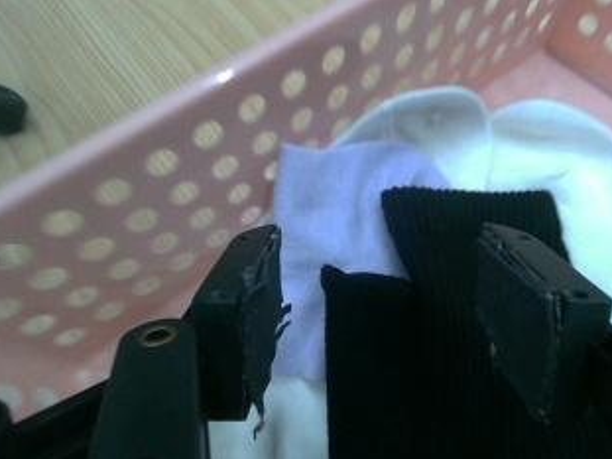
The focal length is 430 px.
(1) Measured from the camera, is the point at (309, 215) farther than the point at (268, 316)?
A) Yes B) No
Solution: A)
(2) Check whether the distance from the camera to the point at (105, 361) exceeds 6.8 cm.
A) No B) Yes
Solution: B)
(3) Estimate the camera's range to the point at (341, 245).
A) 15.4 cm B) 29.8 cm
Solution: A)
